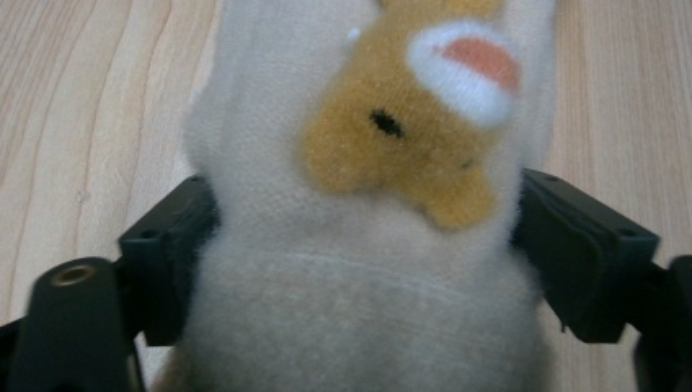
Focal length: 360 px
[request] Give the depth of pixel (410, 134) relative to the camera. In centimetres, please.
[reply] 6.7 centimetres
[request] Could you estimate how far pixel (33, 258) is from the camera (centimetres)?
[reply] 10.0 centimetres
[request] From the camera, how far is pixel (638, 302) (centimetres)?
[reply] 6.3 centimetres
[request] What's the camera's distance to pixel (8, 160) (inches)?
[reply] 4.3 inches
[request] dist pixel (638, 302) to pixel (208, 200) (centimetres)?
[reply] 8.8 centimetres
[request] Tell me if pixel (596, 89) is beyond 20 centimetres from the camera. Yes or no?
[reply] no
